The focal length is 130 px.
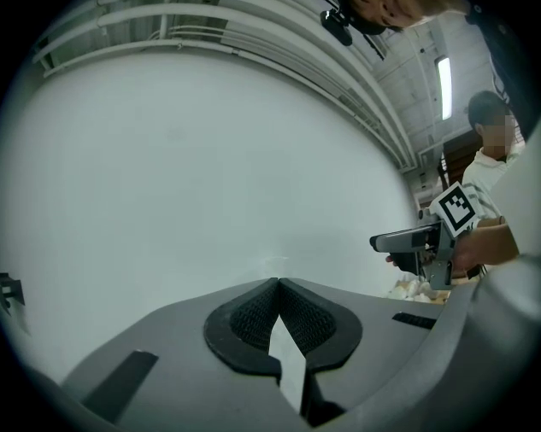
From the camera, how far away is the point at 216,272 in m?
0.31

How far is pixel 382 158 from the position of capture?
150.6 cm

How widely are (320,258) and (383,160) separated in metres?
2.09

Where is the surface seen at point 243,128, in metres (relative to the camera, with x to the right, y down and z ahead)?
(-0.114, -0.360, 0.464)

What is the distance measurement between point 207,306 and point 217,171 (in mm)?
390

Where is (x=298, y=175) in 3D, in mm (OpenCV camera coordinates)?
(121, -176, 534)

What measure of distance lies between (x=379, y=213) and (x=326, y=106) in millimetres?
1169

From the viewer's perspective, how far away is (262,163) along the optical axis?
1.516 ft

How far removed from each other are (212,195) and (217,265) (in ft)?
0.63

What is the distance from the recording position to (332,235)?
0.54m

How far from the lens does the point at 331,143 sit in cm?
77.7

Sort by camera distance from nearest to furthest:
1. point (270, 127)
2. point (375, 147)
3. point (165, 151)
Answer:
point (165, 151), point (270, 127), point (375, 147)

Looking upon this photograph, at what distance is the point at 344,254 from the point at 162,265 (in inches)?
26.77

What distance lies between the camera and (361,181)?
0.86 m

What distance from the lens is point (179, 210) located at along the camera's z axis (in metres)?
0.30

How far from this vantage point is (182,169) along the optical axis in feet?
1.07

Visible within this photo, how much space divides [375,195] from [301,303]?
1.27 m

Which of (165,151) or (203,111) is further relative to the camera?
(203,111)

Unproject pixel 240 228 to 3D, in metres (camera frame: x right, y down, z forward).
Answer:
(-0.087, 0.036, 0.367)

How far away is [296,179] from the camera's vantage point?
519mm

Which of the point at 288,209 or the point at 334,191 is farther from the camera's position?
the point at 334,191

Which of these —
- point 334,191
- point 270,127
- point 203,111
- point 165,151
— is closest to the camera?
point 165,151

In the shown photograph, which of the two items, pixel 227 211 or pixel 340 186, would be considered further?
pixel 340 186
